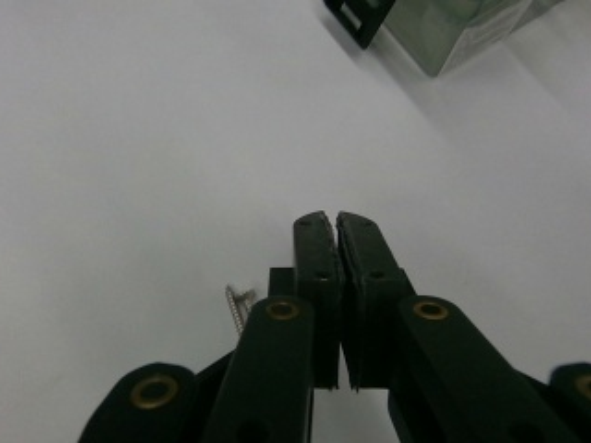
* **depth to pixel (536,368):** 12.9 centimetres.
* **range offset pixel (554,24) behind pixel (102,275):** 2.2 centimetres.
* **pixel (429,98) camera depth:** 15.6 centimetres.
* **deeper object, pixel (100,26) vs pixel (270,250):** Pixel (100,26).
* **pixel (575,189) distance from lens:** 14.5 centimetres.
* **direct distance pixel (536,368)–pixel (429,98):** 10.3 centimetres.
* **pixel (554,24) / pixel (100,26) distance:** 18.9 centimetres.
